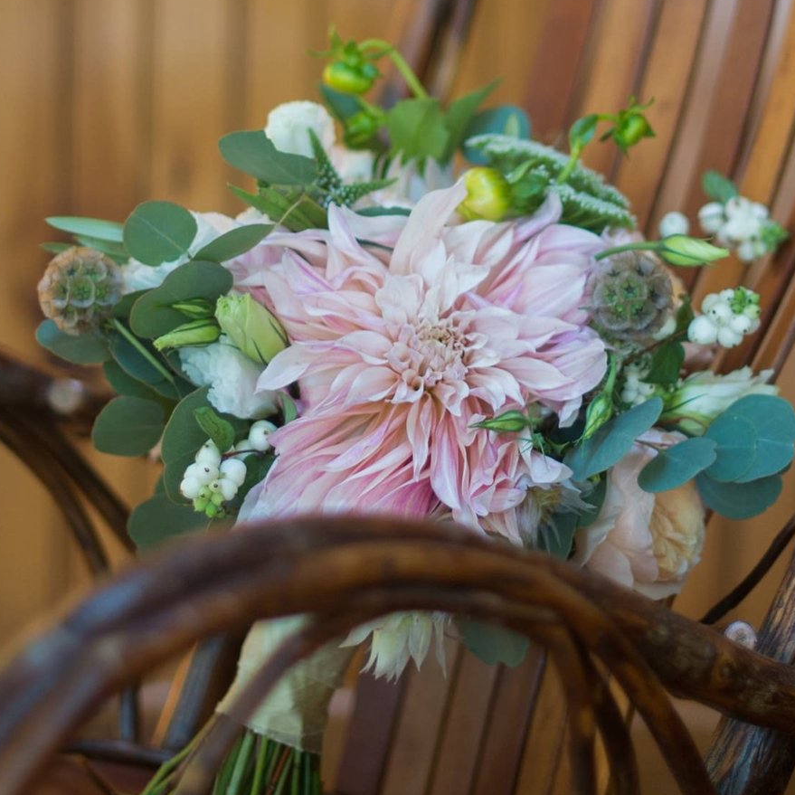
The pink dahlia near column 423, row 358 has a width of 16.8 centimetres.
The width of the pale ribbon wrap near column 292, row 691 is 5.1 centimetres.
